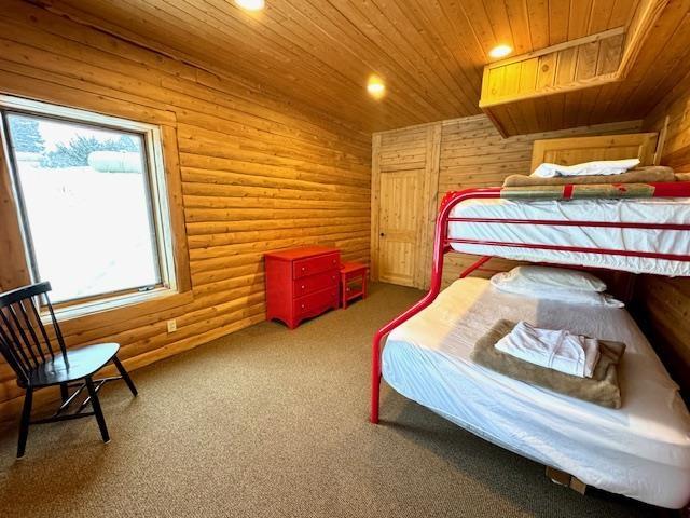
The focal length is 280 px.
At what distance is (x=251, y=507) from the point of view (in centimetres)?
126

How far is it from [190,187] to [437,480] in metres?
2.78

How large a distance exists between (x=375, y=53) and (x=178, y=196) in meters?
2.05

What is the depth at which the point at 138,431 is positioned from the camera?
1.68m

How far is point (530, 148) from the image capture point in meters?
3.58

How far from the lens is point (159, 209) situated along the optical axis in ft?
7.92

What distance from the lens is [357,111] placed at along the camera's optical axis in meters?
3.71

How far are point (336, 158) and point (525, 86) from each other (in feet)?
7.93

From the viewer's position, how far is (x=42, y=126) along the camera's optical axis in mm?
1858

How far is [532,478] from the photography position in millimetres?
1387

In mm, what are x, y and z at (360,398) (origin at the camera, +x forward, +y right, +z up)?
(1985, 112, -996)

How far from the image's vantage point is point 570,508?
125 cm

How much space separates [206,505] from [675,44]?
338 centimetres

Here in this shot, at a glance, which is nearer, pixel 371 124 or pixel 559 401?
pixel 559 401

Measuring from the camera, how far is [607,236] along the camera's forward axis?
1159 millimetres

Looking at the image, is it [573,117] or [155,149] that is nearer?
[155,149]

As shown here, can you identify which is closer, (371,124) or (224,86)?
(224,86)

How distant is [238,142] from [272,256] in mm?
1209

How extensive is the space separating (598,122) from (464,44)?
2181 millimetres

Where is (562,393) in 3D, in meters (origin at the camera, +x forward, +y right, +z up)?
(1.11, 0.87, -0.54)

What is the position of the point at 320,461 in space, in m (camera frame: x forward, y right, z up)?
(1.49, -0.13, -1.08)

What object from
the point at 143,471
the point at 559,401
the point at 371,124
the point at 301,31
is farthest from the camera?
the point at 371,124

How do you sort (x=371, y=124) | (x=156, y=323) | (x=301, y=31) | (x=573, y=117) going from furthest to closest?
(x=371, y=124), (x=573, y=117), (x=156, y=323), (x=301, y=31)
